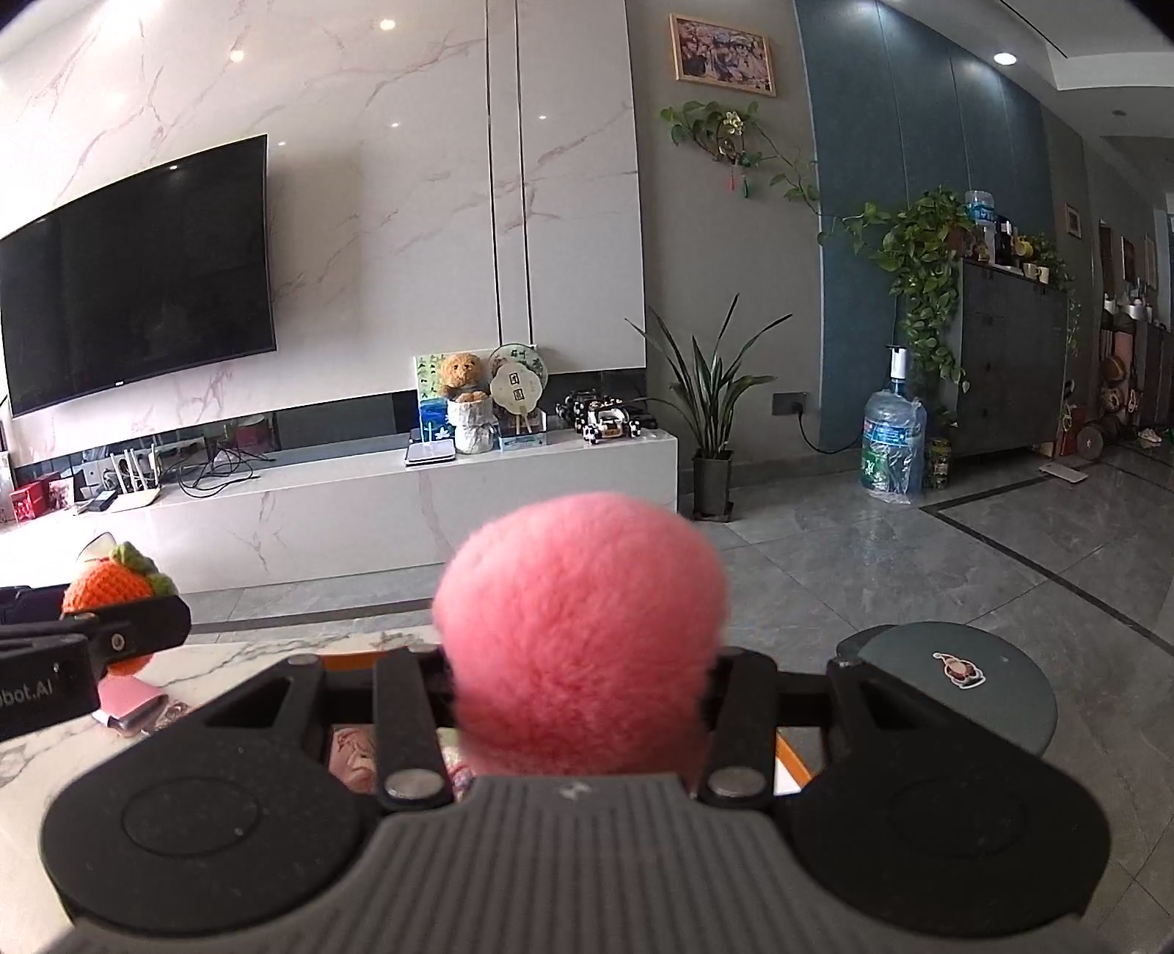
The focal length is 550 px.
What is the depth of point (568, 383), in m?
1.773
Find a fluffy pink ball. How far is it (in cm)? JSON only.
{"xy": [580, 614], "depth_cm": 8.5}
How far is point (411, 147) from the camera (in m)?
1.393
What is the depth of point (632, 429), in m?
1.653
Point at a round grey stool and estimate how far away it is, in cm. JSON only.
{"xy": [963, 667], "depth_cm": 42.2}
